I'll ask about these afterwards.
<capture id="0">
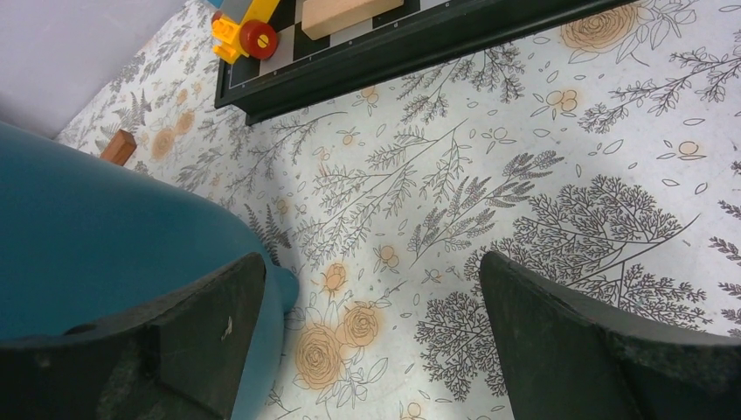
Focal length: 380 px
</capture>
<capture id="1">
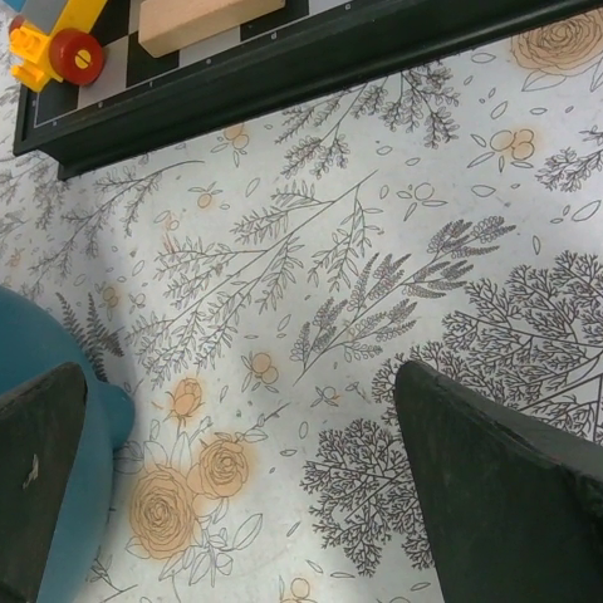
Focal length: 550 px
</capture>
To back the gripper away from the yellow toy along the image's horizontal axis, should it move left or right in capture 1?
right
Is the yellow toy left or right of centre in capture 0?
left
